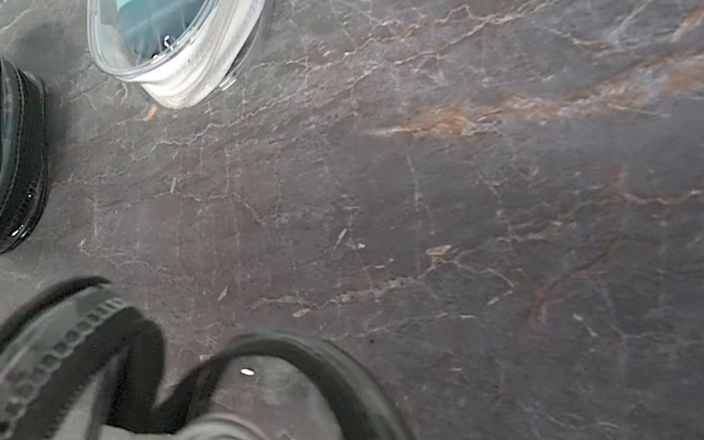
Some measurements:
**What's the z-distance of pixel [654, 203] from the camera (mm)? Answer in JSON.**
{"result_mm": 179}

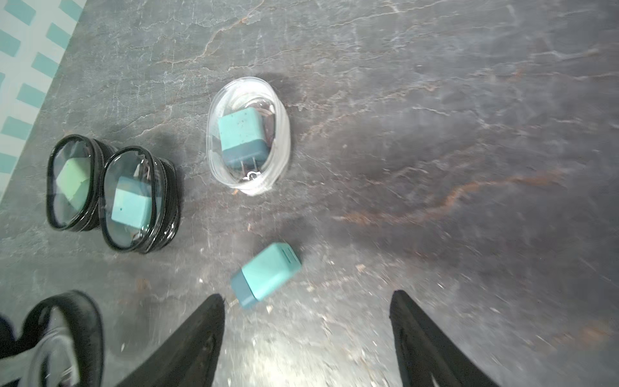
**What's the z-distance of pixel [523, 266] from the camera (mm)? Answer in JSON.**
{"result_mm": 159}

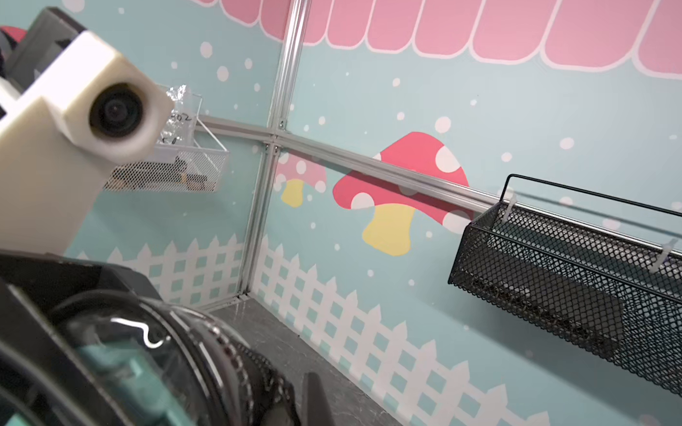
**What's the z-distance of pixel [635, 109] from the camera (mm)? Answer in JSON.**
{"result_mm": 498}

